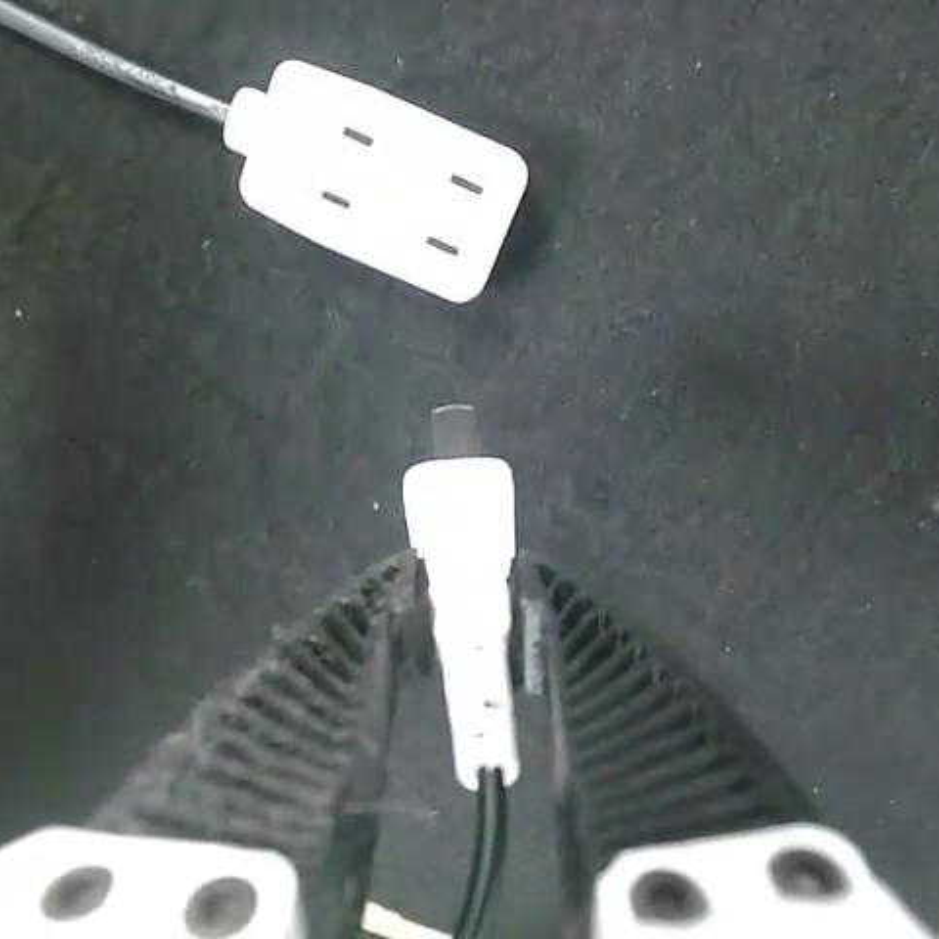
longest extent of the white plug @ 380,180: 0.056 m
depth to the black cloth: 0.184 m
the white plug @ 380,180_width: 0.029 m
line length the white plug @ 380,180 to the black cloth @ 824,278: 0.092 m
